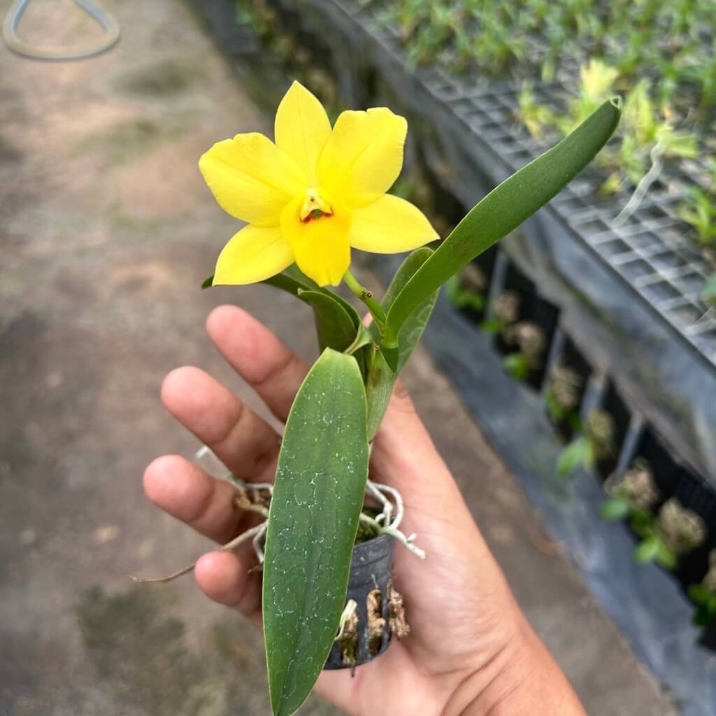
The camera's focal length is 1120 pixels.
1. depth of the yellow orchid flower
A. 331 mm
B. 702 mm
A
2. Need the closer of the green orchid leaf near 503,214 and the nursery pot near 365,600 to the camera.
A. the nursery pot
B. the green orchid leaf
B
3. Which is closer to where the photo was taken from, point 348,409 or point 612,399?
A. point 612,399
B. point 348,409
B
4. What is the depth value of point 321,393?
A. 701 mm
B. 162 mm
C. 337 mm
C
